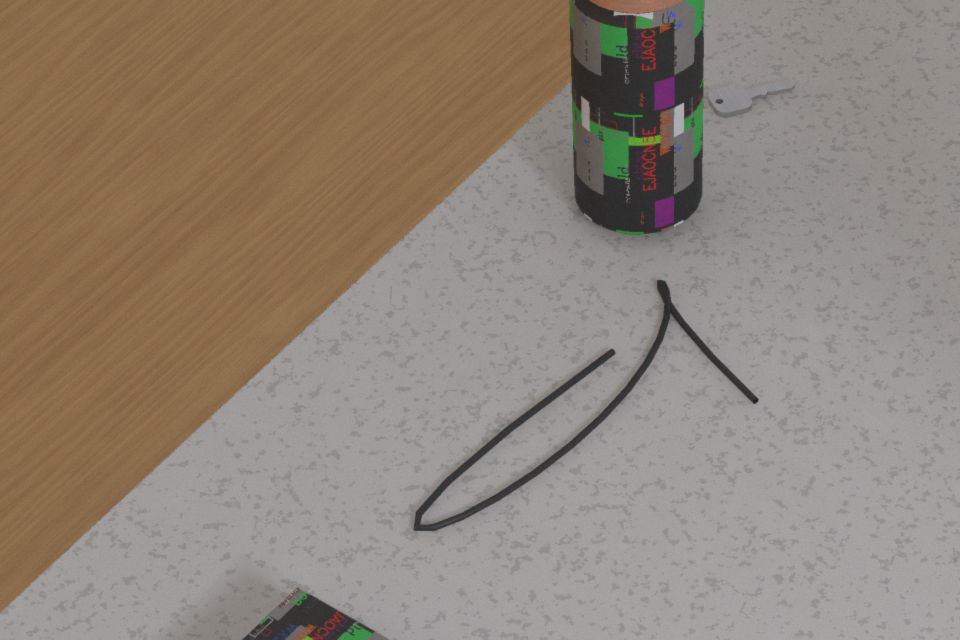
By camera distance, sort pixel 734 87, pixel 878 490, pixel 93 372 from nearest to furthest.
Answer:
pixel 878 490
pixel 734 87
pixel 93 372

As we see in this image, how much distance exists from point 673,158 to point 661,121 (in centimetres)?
2.6

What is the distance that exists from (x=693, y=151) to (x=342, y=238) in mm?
1367

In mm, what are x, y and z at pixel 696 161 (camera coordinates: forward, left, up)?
(1458, -103, 75)

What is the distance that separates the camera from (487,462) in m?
1.37

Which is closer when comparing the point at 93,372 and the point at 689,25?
the point at 689,25

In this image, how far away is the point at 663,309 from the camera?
1438mm

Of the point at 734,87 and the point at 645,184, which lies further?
the point at 734,87

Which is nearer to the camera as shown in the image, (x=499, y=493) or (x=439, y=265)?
(x=499, y=493)

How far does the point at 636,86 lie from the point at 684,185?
7.2 cm

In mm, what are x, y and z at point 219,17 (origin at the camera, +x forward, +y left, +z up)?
(3048, 259, 300)

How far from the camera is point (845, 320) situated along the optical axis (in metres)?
1.43

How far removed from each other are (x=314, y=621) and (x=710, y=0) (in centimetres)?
48.6

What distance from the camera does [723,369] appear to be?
55.24 inches

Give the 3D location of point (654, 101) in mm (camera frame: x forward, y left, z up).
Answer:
(1414, -80, 101)

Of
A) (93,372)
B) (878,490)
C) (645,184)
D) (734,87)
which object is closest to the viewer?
(878,490)

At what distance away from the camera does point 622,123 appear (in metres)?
1.42

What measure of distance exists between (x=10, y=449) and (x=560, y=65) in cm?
69.2

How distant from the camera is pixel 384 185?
2851 millimetres

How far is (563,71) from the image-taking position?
2.96 meters

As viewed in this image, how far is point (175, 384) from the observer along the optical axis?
266.9 centimetres

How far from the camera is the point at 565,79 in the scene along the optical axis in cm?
295.4

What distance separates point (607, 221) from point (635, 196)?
2.4cm
